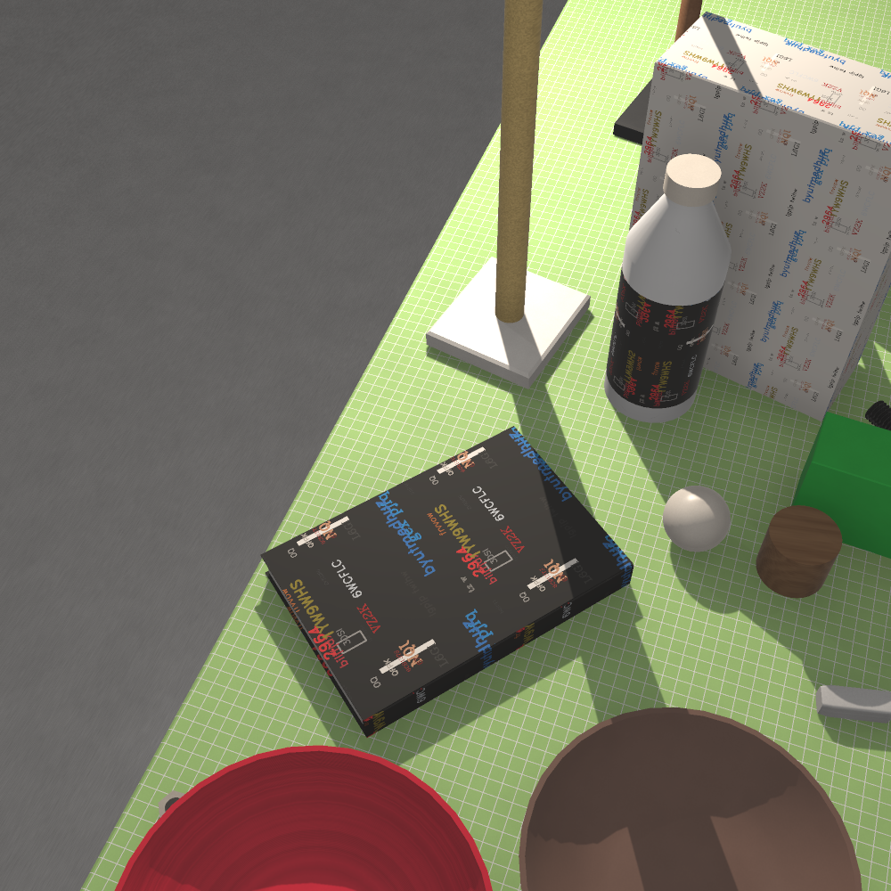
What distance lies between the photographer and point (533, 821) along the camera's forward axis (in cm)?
53.7

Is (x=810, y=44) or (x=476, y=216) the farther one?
(x=810, y=44)

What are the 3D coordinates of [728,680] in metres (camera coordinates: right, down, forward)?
(0.159, 0.132, 0.616)

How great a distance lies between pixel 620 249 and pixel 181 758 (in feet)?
1.598

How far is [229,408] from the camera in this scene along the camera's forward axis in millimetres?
1686

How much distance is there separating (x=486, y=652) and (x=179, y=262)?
143.7cm

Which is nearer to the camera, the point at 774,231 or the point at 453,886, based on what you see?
the point at 453,886

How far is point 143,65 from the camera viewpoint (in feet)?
7.415

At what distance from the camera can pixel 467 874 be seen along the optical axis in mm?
523

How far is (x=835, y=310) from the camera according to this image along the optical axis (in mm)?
661

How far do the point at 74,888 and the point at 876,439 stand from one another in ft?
3.414

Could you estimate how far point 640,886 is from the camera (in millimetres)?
544

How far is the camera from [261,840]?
555 mm

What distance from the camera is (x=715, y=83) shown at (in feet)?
1.986

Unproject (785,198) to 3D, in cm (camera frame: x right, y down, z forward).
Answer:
(19.5, -14.2, 62.8)

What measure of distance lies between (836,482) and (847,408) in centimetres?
12.2

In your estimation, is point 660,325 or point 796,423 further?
point 796,423
